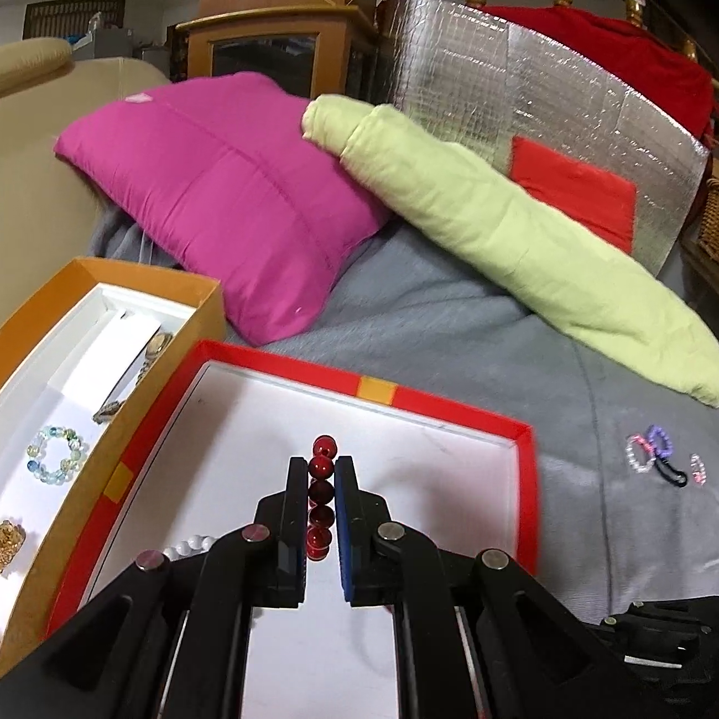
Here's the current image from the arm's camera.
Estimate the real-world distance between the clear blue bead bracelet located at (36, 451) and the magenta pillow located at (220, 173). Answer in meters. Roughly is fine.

roughly 0.30 m

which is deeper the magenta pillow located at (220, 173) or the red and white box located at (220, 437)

The magenta pillow, by depth.

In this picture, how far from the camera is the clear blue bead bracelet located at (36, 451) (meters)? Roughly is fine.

Approximately 0.20 m.

